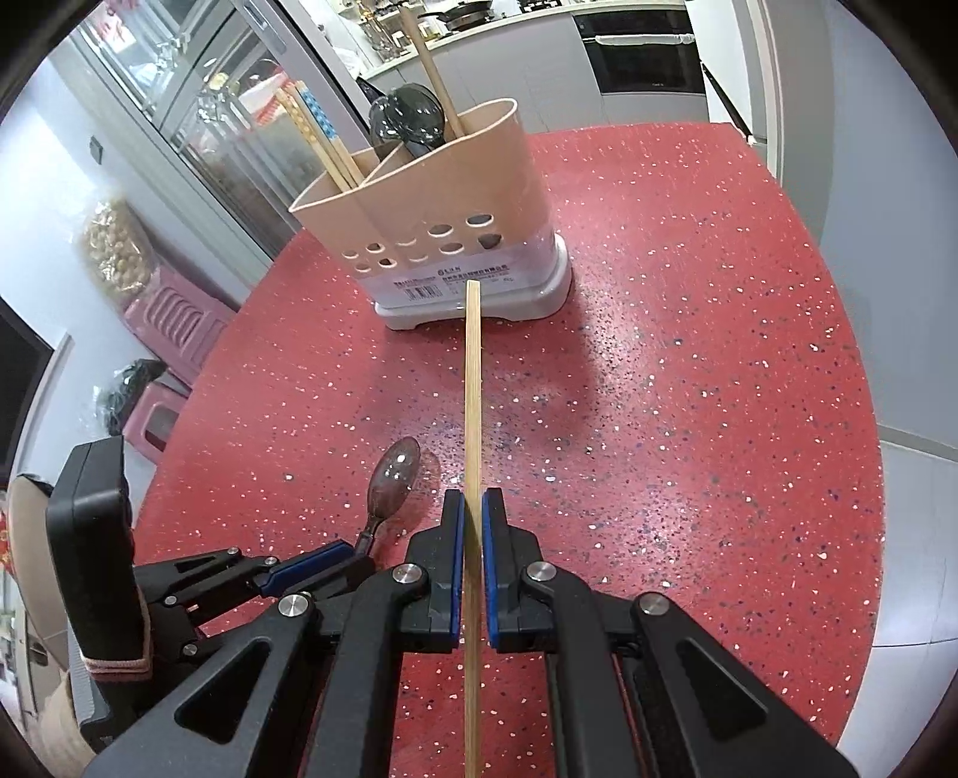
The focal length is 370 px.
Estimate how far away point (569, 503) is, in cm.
17.6
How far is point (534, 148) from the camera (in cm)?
40.3
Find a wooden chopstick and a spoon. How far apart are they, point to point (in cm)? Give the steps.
Wooden chopstick: at (473, 309), depth ≈ 14.6 cm
Spoon: at (394, 476), depth ≈ 21.0 cm
Offset in the image plane ≈ 9.2 cm
Depth offset = 21.0 - 14.6 = 6.4 cm
Total distance = √(offset in the image plane² + depth offset²) = √(9.2² + 6.4²) = 11.2 cm
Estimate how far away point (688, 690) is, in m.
0.040
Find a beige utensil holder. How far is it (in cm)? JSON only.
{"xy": [447, 217], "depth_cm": 18.5}
